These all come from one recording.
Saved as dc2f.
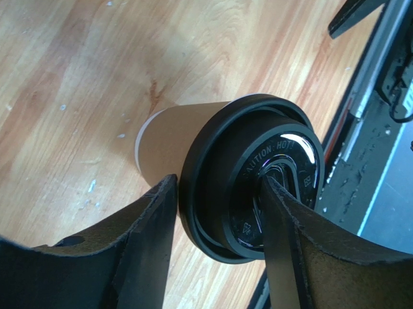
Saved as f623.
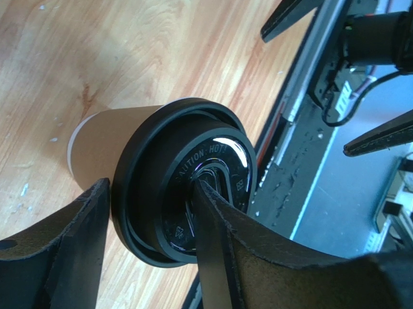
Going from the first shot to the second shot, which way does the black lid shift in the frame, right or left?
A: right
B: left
B: left
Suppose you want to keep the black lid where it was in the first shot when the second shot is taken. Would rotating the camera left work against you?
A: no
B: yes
A: no
